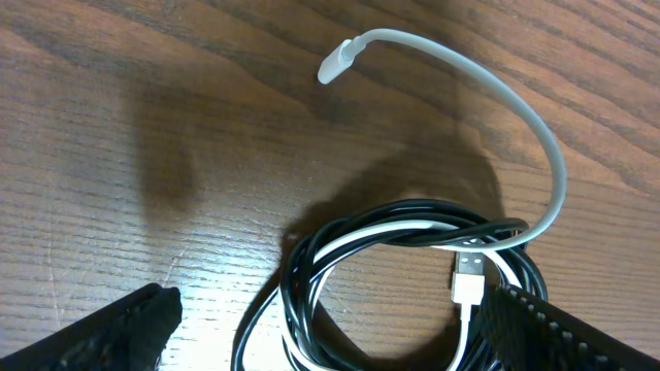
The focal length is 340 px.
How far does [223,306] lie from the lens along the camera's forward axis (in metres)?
0.137

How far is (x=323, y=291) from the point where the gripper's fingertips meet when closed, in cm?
5.2

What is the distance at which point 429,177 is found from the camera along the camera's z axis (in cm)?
15.0

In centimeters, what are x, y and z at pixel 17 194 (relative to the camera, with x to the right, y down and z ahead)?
(-10.7, 0.3, 11.2)

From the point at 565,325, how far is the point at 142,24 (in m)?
0.148

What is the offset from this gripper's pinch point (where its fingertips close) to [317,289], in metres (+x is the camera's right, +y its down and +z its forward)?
(-0.005, 0.007, 0.038)

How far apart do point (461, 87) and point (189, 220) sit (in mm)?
126

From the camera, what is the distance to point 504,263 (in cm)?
12.8

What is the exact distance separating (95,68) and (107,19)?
0.055 ft

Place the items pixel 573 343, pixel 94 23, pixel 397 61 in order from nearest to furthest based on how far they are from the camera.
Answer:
pixel 573 343, pixel 94 23, pixel 397 61

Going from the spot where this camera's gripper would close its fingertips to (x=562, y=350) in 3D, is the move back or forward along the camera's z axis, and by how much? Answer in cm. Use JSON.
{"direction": "back", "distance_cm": 2.7}

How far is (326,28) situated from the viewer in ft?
0.421

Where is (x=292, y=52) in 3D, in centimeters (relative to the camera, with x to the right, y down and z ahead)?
(-1.5, -5.1, 12.7)

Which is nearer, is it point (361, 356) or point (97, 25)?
point (97, 25)

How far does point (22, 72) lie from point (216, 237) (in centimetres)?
8.2

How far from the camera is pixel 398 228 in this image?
0.123 metres

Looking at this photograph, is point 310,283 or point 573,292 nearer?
point 310,283

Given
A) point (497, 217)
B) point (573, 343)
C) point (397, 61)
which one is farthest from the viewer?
point (497, 217)

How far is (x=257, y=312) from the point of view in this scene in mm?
138

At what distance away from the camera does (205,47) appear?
11.9 cm

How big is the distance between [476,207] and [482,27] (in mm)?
80

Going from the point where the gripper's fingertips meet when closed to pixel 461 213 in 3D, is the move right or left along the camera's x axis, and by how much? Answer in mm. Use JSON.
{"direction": "right", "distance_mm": 50}

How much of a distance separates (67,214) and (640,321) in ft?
0.989

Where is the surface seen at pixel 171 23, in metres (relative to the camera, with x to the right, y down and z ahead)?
(-0.056, -0.057, 0.115)

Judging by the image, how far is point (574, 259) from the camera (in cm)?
18.0

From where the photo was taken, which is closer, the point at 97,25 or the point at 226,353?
the point at 97,25

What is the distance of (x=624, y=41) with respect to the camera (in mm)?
163
